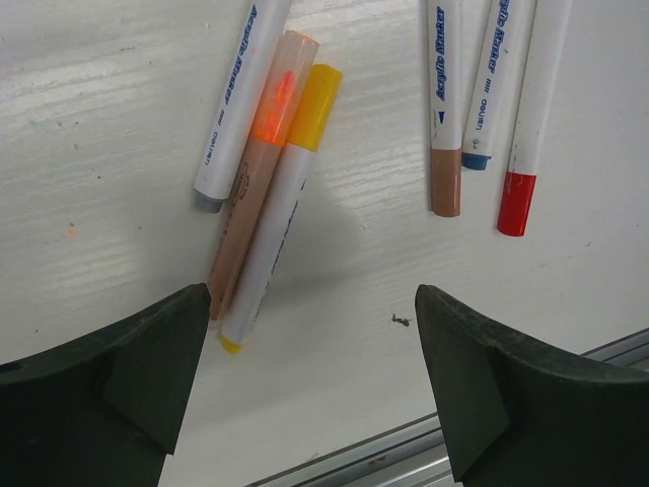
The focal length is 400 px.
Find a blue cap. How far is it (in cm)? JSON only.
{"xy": [477, 161], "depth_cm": 17.2}
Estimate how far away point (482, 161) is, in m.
0.171
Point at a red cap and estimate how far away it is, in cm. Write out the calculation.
Location: (516, 203)
Edges: (510, 236), (521, 175)
Span in pixels = √((521 − 510)² + (236 − 175)²) = 62 px
Physical span ≈ 3.0 cm
Distance = focal length × physical span ÷ span in pixels = 400 × 3.0 ÷ 62 = 19.4 cm
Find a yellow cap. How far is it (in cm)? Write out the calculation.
Location: (315, 107)
Edges: (301, 147), (329, 65)
Span in pixels = √((329 − 301)² + (147 − 65)²) = 87 px
Physical span ≈ 3.1 cm
Distance = focal length × physical span ÷ span in pixels = 400 × 3.1 ÷ 87 = 14.3 cm
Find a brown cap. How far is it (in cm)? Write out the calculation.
Location: (445, 183)
Edges: (445, 150), (445, 216)
Span in pixels = 216 − 150 = 66 px
Physical span ≈ 2.9 cm
Distance = focal length × physical span ÷ span in pixels = 400 × 2.9 ÷ 66 = 17.6 cm
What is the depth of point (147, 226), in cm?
15.2
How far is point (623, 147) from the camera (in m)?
0.200
